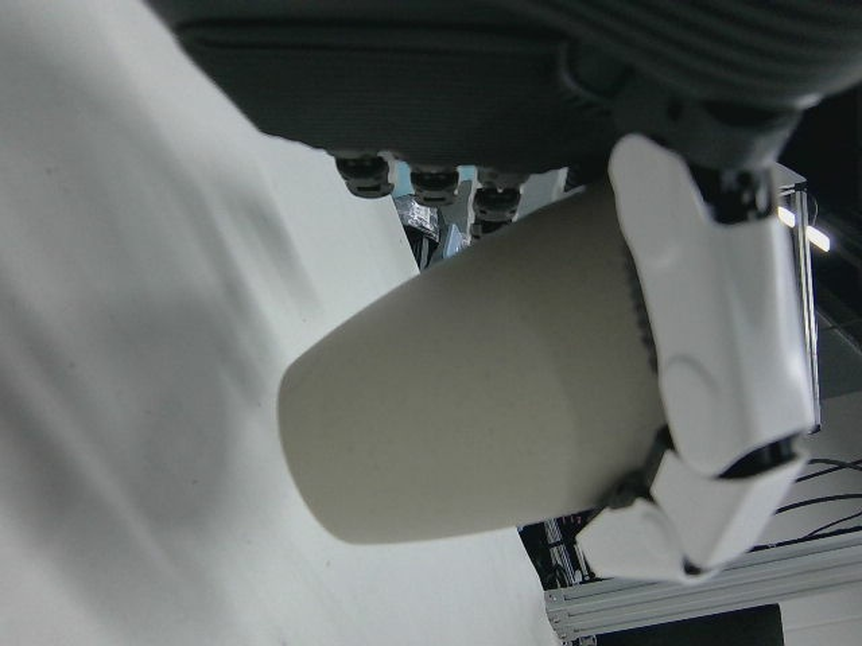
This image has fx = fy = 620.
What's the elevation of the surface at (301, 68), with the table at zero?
9.2 cm
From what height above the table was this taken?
11.5 cm
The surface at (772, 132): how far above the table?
14.2 cm
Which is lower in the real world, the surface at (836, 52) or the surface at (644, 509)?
The surface at (644, 509)
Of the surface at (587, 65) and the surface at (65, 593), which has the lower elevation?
The surface at (65, 593)
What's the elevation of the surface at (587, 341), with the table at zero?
11.8 cm
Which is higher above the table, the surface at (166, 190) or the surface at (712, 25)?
The surface at (712, 25)
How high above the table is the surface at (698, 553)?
12.5 cm
